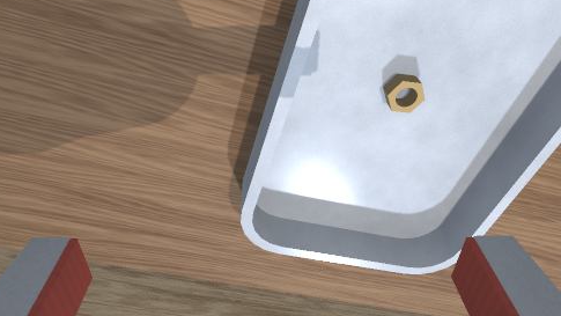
to reach the tray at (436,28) do the jaws go right? (yes/no)
=> Yes
What is the remaining forward travel for the fingers to reach the tray? Round it.
=> Roughly 14cm ahead of the tips.
My fingers vs the nut: how far apart, left to right? Round it.
=> Probably 8cm right.
How far must the jaws travel forward to reach the level of the nut? Round it.
=> Roughly 14cm ahead of the tips.
how far to the spot at (459,191) from the fingertips
Round it.
=> The fingertips are 22cm from the spot at (459,191).
How far is it from the fingertips to the spot at (6,79)? Round it.
=> Approximately 20cm.
